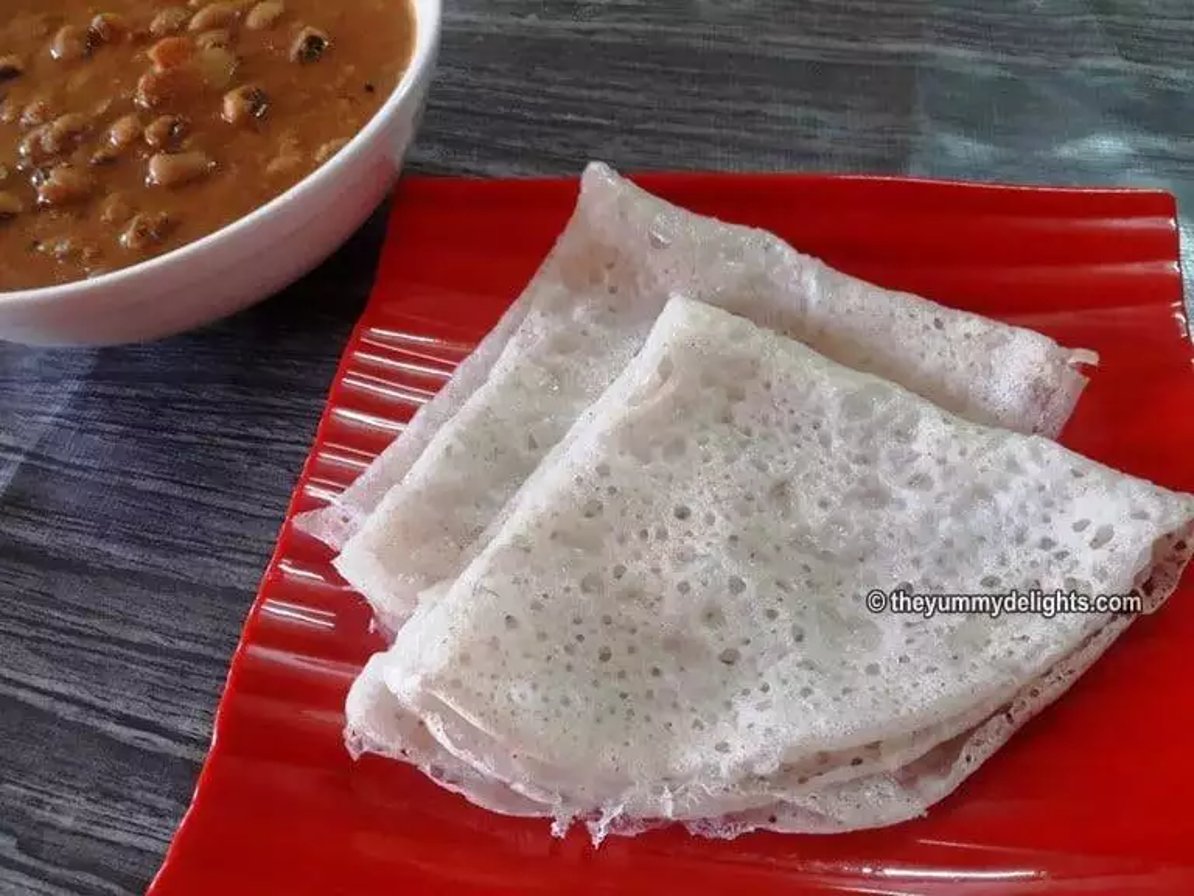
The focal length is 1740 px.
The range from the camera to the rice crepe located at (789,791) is 32 cm.
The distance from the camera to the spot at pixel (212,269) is 37 cm.
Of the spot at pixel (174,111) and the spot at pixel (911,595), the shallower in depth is the spot at pixel (911,595).
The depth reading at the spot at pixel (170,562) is 39 cm.
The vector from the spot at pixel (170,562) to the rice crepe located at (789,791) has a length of 15 cm.
